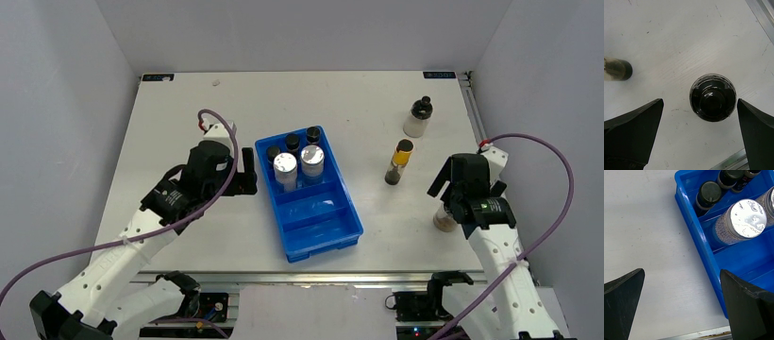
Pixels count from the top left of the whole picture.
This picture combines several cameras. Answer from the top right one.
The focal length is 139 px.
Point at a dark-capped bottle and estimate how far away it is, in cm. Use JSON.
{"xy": [613, 68], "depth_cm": 22.2}
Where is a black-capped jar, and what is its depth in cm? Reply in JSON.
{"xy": [713, 97], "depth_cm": 14.8}
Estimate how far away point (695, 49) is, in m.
0.271
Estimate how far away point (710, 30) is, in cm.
26.9
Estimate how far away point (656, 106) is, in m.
0.133
